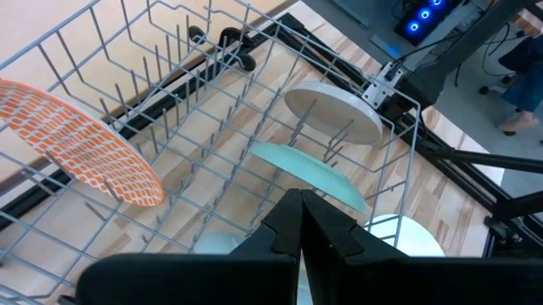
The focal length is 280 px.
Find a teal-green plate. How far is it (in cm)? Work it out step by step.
Location: (282, 156)
Opposite edges: (259, 143), (364, 199)
Size in pixels = sqrt((364 - 259)**2 + (199 - 143)**2) = 119 px
Actual size ~ 16.3 cm
Distance from the camera = focal length * actual size / size in pixels = 280 * 16.3 / 119 = 38.4 cm
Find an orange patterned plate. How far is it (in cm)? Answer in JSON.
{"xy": [59, 130], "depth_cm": 32.3}
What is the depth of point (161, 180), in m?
0.477
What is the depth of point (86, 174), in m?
0.381
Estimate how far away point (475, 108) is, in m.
2.154
